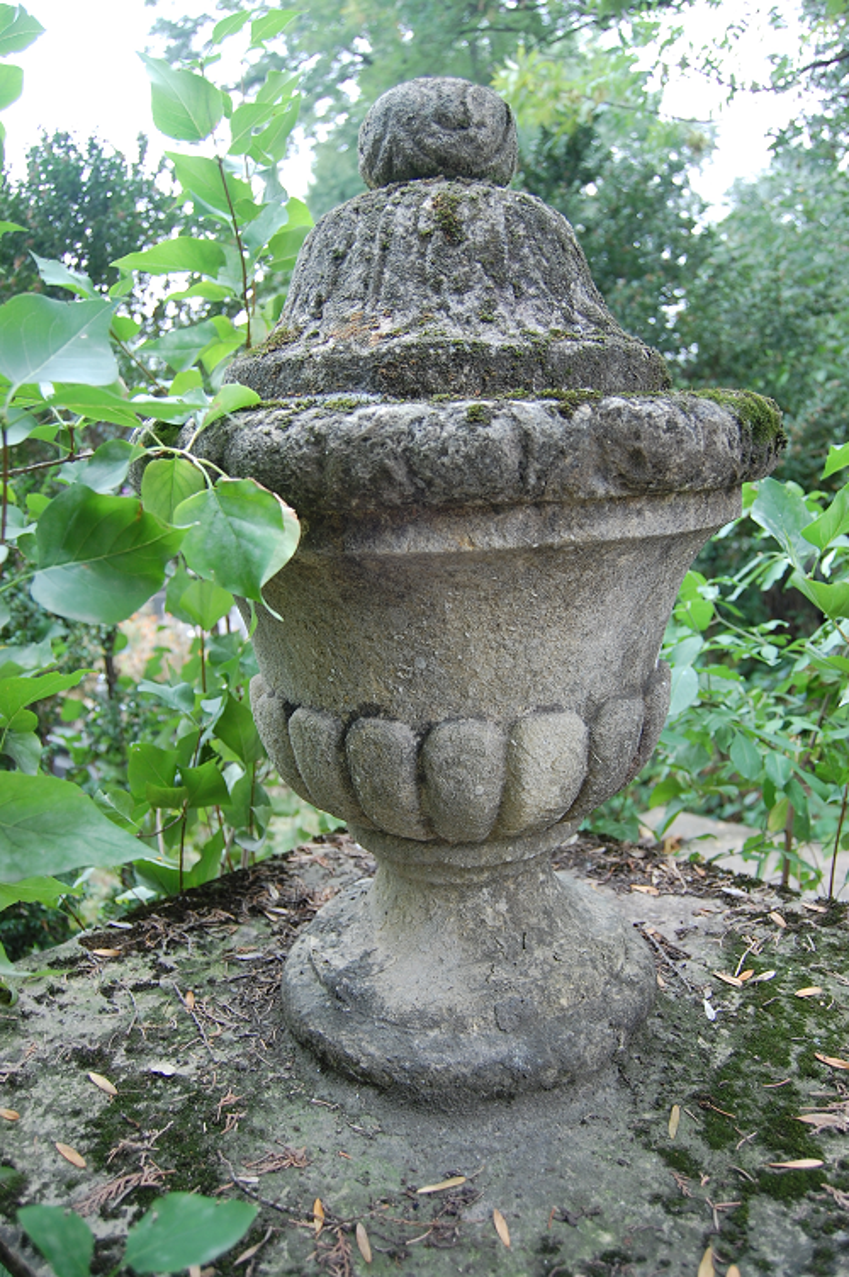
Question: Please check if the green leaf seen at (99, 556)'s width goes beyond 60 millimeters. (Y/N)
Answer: Y

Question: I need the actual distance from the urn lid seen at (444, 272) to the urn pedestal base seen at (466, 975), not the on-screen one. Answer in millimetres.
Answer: About 525 millimeters

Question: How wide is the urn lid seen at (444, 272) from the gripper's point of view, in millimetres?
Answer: About 266 millimeters

